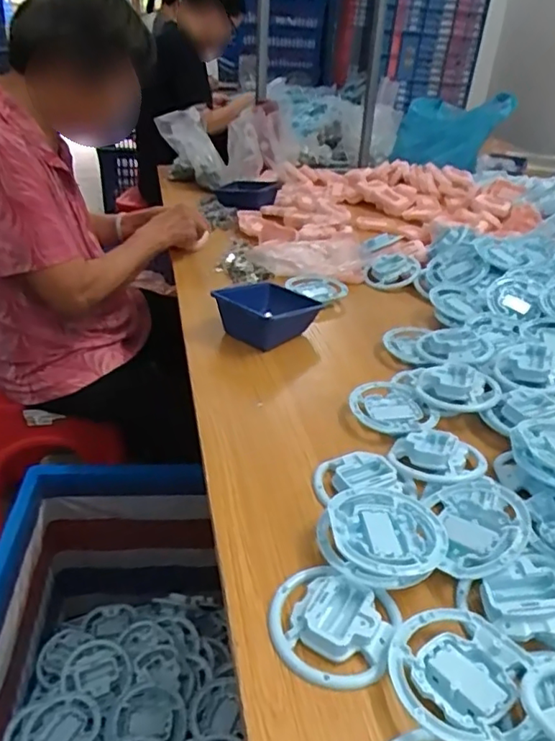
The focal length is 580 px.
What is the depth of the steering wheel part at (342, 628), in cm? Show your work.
Edge pixels: (267, 621), (401, 621)
True size ≈ 10.4 cm
Apparent size = 401 − 267 = 134 px
Distance from the camera = focal length × true size ÷ apparent size = 580 × 10.4 ÷ 134 = 45.0 cm
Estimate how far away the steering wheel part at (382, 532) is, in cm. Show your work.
Edge pixels: (316, 537), (447, 537)
True size ≈ 11.6 cm
Apparent size = 447 − 316 = 131 px
Distance from the camera = focal length × true size ÷ apparent size = 580 × 11.6 ÷ 131 = 51.4 cm
